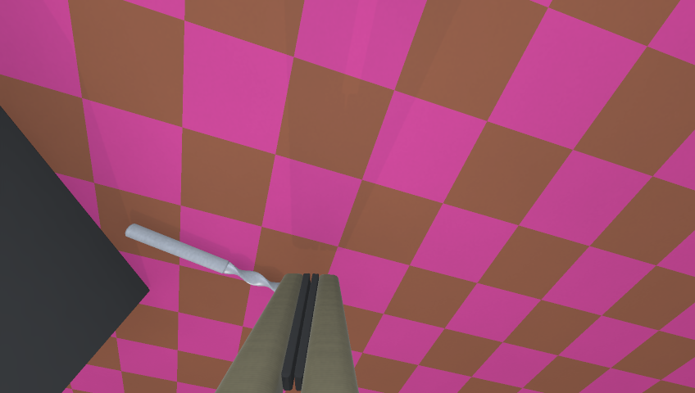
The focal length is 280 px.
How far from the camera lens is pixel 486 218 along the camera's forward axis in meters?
0.079

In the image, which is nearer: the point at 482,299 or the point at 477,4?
the point at 477,4

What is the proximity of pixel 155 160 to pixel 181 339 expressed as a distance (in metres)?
0.077

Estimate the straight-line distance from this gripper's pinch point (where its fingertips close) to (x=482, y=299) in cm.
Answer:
5.9

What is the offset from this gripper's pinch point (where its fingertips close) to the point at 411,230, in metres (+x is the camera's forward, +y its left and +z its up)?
(-0.002, -0.030, 0.015)

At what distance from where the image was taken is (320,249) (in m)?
0.087

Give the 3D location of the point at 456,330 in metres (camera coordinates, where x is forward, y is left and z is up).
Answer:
(0.102, -0.040, -0.049)

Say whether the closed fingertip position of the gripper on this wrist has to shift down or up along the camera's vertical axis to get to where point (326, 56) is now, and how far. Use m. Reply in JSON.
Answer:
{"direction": "up", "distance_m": 0.056}

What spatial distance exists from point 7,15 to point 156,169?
0.041m

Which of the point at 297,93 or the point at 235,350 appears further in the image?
the point at 235,350

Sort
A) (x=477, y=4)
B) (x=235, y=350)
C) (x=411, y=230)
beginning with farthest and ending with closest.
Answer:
(x=235, y=350), (x=411, y=230), (x=477, y=4)

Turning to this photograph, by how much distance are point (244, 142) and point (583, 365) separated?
0.149 meters

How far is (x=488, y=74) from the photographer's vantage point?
0.204 ft

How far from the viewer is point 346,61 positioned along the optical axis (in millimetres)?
62

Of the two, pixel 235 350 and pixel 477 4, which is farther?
pixel 235 350

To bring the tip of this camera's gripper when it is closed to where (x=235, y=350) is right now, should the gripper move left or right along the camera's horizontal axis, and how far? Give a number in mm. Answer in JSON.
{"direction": "left", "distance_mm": 34}

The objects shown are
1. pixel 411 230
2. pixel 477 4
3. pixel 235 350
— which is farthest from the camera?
pixel 235 350

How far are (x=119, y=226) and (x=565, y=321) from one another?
151 millimetres

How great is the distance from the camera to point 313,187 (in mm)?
77

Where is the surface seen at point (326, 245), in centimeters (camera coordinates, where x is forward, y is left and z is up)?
(8.6, 0.6, -1.5)

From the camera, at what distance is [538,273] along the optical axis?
0.290ft

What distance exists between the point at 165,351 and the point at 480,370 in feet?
0.424

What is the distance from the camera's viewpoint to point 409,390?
12.2 centimetres

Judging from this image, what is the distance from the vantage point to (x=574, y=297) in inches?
3.65

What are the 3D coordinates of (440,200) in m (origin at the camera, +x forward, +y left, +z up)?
(0.077, -0.026, -0.001)

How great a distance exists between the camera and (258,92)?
0.065 meters

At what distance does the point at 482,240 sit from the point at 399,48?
5.8 centimetres
